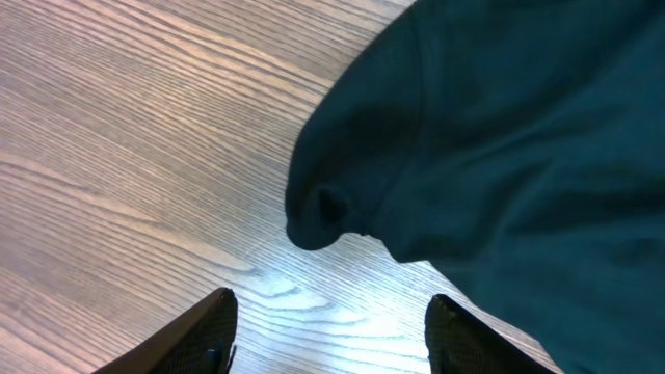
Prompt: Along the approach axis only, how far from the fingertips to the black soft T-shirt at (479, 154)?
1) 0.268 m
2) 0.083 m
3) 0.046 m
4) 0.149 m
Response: 4

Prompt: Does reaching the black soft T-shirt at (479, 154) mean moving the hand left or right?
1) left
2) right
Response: 2

